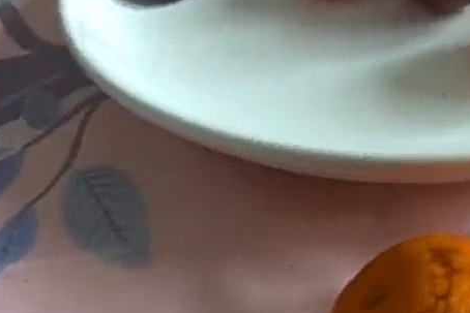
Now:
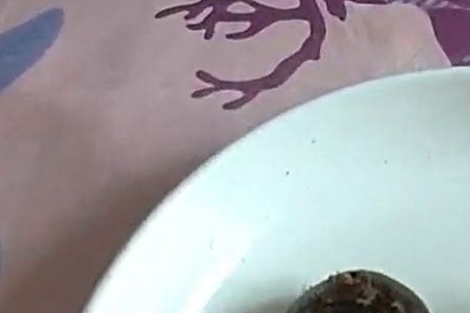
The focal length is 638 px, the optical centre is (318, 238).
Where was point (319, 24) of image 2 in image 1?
out of view
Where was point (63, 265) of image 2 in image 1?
out of view
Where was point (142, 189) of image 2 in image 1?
out of view
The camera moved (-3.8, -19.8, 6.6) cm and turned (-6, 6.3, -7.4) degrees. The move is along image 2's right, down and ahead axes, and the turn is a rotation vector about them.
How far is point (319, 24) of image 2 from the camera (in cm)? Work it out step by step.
Same point in image 1: out of view, so can't triangulate
Estimated depth ≈ 24.2 cm
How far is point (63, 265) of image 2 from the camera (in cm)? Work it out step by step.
Same point in image 1: out of view, so can't triangulate
Estimated depth ≈ 18.7 cm
